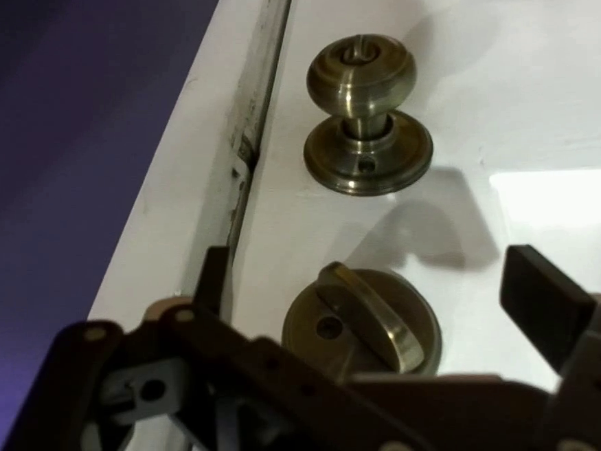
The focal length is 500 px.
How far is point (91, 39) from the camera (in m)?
0.421
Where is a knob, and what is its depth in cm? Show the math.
Pixel: (363, 87)
Opposite edges: (344, 38), (377, 193)
Apparent span = sqrt((377 - 344)^2 + (193 - 38)^2) = 158 px
Real span ≈ 7.7 cm
Distance = focal length * real span / apparent span = 500 * 7.7 / 158 = 24.4 cm
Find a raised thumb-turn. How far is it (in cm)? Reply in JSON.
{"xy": [371, 317], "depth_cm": 18.1}
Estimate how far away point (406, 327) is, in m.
0.180
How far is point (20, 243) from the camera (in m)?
0.277
